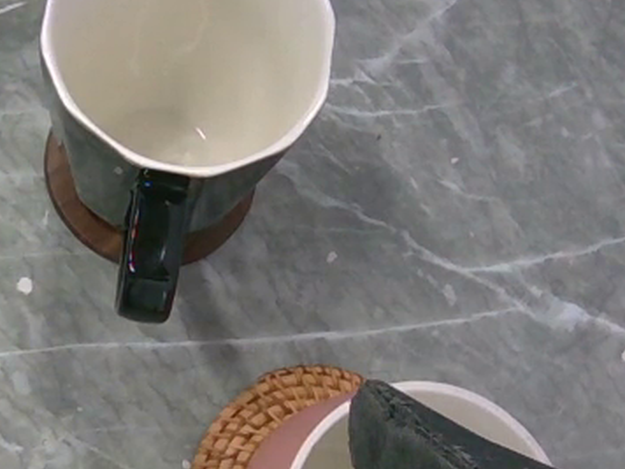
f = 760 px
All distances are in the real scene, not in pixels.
What's the length of the vector from the spot at pixel 362,348 to the spot at pixel 346,74? A rough figure will do. Reply in plain English.
Answer:
My estimate is 13 centimetres.
Depth estimate for the spot at pixel 150,104, please. A rough figure will do. Reply in plain English.
Answer:
Depth: 30 centimetres.
Hey, which is nearer the camera, the spot at pixel 362,348 or the spot at pixel 613,0? Reply in plain English.
Answer:
the spot at pixel 362,348
In terms of distance to the camera, which is greater: the spot at pixel 346,74 or the spot at pixel 230,457? Reply in plain English.
Answer:
That would be the spot at pixel 346,74.
Roughly how far is the spot at pixel 35,143 from the spot at pixel 150,104 in the actual scene? A rough figure will do. Reply in plain English.
Answer:
Looks like 6 centimetres.
